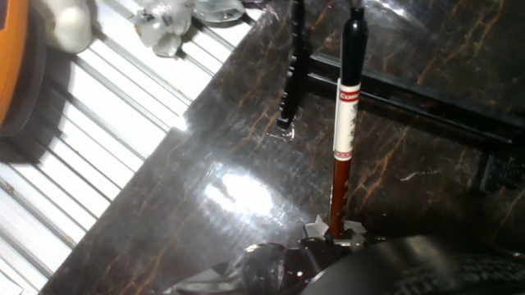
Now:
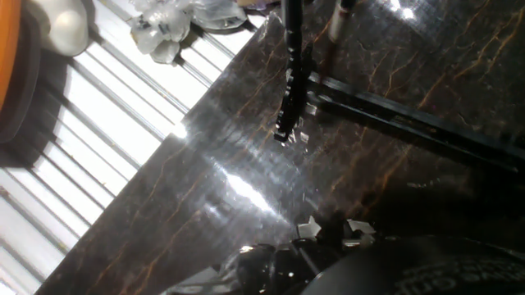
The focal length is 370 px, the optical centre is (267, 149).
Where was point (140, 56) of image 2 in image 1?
[143, 50]
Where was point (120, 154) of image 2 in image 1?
[125, 146]
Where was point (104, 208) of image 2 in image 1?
[111, 200]
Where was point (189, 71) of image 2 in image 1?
[191, 64]
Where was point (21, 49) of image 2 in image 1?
[28, 44]
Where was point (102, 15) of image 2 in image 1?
[105, 13]
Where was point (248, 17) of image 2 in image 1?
[245, 10]
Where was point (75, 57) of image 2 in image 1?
[79, 54]
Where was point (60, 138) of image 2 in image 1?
[65, 133]
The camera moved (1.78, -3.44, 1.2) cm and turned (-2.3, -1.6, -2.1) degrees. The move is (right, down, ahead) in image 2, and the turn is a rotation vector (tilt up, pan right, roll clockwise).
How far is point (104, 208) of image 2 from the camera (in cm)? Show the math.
In image 1: (111, 200)
Lens distortion: small
Corrected for the turn = (111, 200) rotated by (2.3, 1.6, 2.1) degrees = (122, 179)
Parallax in y = 179 - 208 = -29 px
Pixels from centre = 179 - 149 = 30 px
Depth = (focal length * move down - pixels from centre * move ahead) / parallax = (370 * (-3.44) - 30 * 1.2) / (-29) = (-1272.8 - 36) / (-29) = -1308.8 / (-29) = 45.1 cm
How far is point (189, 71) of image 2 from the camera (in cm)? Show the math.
In image 1: (191, 64)
Lens distortion: small
Corrected for the turn = (191, 64) rotated by (2.3, 1.6, 2.1) degrees = (204, 46)
Parallax in y = 46 - 71 = -25 px
Pixels from centre = 46 - 149 = -103 px
Depth = (focal length * move down - pixels from centre * move ahead) / parallax = (370 * (-3.44) - (-103) * 1.2) / (-25) = (-1272.8 - (-123.6)) / (-25) = -1149.2 / (-25) = 46.0 cm
